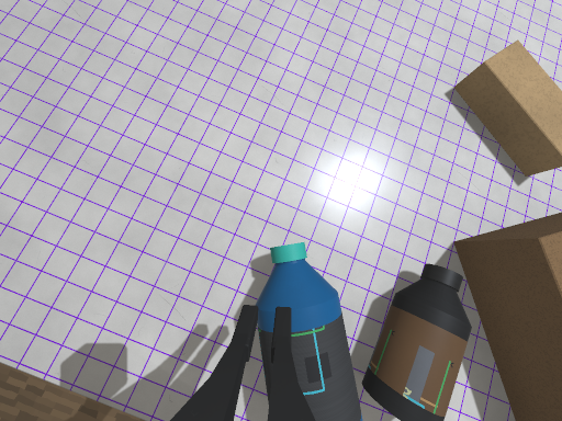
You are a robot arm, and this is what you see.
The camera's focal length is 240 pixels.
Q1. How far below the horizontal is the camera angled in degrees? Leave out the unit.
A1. 79

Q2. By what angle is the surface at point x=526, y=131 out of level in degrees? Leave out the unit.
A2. 90

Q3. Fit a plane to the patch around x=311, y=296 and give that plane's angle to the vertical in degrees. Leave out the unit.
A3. 51

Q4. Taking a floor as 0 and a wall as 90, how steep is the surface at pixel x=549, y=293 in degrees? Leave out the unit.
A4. 90

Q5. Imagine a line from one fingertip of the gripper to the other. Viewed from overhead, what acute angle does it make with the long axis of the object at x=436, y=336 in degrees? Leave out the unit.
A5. 66

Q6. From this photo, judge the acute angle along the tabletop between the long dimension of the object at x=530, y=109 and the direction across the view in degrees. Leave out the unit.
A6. 55

